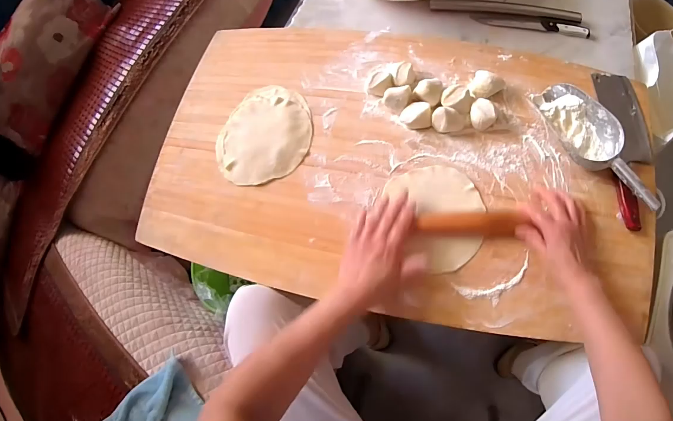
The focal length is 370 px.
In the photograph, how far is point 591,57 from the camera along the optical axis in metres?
0.53

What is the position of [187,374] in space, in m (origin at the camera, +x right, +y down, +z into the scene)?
(-0.313, 0.317, 0.632)

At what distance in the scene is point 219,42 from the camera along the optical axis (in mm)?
746

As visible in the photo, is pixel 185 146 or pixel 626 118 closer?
pixel 626 118

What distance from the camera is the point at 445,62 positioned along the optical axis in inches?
23.65

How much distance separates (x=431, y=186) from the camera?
21.17 inches

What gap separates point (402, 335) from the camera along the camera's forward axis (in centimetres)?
92.5

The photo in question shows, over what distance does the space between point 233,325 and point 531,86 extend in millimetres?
629

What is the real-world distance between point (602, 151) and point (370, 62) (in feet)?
1.45

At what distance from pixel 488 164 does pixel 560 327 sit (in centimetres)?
27.8

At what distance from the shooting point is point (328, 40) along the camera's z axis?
67.5 cm

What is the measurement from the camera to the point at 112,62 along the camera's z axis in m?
0.95

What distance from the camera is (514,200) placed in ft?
1.65

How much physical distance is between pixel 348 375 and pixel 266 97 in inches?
29.73

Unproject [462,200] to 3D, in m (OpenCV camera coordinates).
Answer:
(0.186, -0.014, 0.518)

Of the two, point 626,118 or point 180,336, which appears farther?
point 180,336

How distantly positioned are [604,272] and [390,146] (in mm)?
399

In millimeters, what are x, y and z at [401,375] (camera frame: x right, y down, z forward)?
(160, 453, 921)

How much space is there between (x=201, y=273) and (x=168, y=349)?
0.25 metres

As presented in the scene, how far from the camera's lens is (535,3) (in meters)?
0.60
